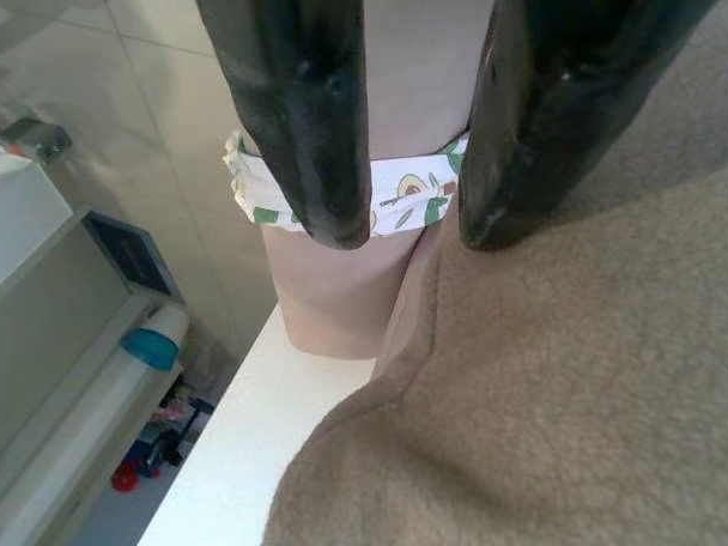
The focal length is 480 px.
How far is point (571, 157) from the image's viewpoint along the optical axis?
0.208ft

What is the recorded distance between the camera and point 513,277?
91 mm

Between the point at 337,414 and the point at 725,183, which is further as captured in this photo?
the point at 337,414

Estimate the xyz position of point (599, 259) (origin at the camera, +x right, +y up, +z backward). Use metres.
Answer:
(0.039, 0.002, -0.079)

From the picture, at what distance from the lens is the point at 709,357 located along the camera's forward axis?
64 millimetres

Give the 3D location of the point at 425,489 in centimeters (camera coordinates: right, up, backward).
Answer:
(1.0, -3.4, -7.4)

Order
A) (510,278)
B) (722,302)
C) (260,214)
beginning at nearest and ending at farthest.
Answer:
(722,302), (510,278), (260,214)

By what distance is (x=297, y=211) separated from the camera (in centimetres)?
9.1

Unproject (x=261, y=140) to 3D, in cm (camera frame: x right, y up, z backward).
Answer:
(-1.4, 1.9, -6.9)

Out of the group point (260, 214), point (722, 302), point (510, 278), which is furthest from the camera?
point (260, 214)

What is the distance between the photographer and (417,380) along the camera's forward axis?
0.100m

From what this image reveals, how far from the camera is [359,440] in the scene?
0.297 feet

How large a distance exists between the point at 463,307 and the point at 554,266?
2.1 cm

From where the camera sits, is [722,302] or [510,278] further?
[510,278]

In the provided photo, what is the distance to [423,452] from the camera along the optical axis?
0.265ft

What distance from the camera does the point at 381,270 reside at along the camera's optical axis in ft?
2.231

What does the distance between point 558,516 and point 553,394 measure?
0.66 inches

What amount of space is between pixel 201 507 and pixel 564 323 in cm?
96.2

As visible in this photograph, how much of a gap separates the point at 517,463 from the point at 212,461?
93.8 cm

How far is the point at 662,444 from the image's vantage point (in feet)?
0.201

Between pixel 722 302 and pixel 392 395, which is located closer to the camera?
pixel 722 302
